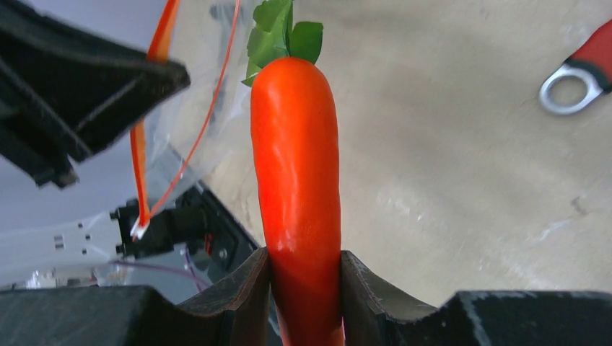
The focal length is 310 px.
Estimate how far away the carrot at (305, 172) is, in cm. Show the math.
Real span ≈ 3.7 cm
Opposite edges: (257, 179), (338, 168)
Apparent span = sqrt((338 - 257)^2 + (179 - 168)^2) = 82 px
Depth = focal length * real span / apparent span = 310 * 3.7 / 82 = 14.0 cm
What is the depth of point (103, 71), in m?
0.169
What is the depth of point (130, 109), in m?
0.194
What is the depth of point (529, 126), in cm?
23.3
